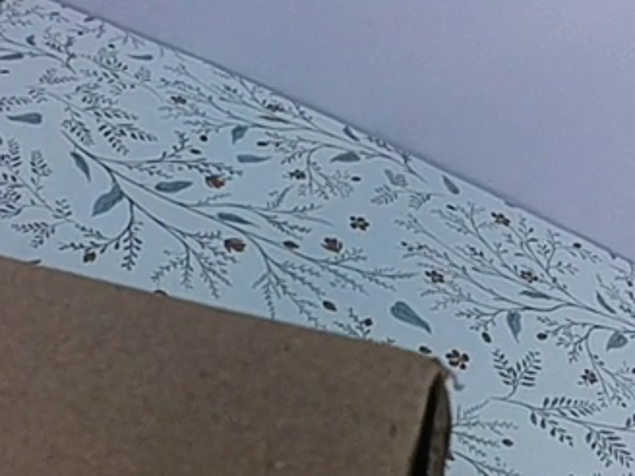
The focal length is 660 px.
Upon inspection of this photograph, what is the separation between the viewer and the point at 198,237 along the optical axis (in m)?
0.457

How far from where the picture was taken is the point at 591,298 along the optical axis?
1.708 ft

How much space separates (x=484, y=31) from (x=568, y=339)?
27.3 centimetres

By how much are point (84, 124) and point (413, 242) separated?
11.41 inches

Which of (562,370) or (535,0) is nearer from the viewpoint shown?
(562,370)

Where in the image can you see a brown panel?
[74, 453]

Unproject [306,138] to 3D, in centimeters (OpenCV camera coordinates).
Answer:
(-1.0, -9.1, 60.0)

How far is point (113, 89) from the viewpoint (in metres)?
0.582

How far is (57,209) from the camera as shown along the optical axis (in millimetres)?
440

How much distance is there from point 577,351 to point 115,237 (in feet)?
1.131

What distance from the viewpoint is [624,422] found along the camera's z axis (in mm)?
416

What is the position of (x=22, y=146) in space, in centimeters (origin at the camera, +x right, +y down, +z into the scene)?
(-23.4, -7.3, 48.5)

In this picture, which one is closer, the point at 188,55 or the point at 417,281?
the point at 417,281

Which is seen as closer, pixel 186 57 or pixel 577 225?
pixel 577 225

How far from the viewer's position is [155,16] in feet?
2.208

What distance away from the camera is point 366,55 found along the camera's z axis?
603mm

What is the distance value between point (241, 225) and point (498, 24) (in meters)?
0.282

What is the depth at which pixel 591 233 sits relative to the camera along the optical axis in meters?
0.594
